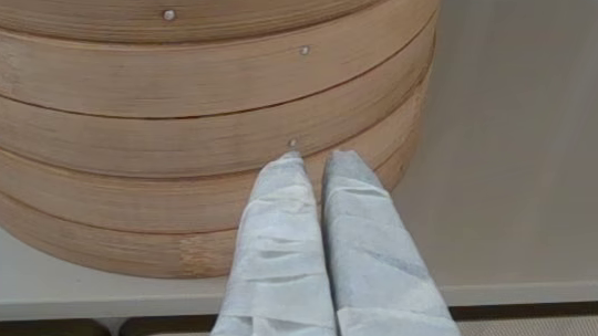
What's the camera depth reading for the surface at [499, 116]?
43.8 centimetres.
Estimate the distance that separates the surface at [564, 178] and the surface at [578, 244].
4.7 centimetres.
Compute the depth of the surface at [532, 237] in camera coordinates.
37.3 centimetres.
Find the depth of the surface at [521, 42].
48.8 centimetres.
